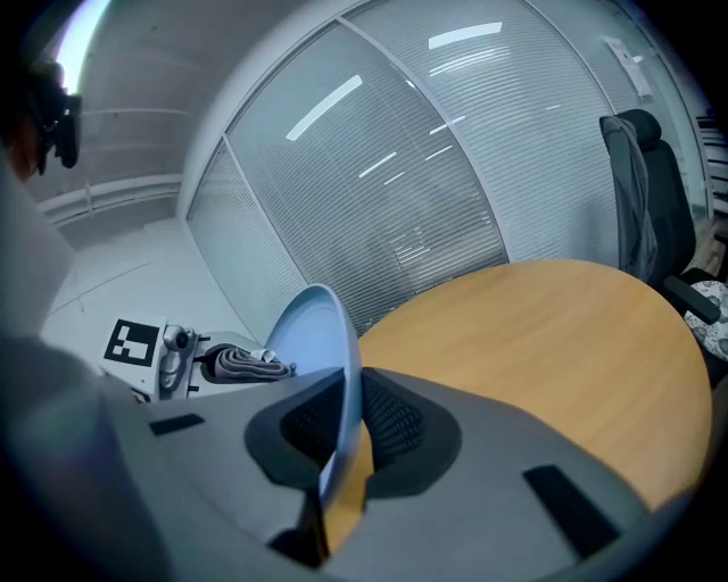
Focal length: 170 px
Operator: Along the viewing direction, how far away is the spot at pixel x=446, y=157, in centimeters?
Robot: 60.0 centimeters
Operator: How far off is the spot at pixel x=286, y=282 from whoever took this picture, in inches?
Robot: 45.7 inches
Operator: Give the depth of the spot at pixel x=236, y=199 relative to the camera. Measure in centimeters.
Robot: 102.1 centimeters
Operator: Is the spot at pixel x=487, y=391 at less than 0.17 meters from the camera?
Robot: no
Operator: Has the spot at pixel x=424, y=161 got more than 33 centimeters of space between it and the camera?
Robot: yes
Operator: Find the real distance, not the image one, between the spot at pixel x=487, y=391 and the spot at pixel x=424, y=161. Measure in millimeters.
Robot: 844 millimeters
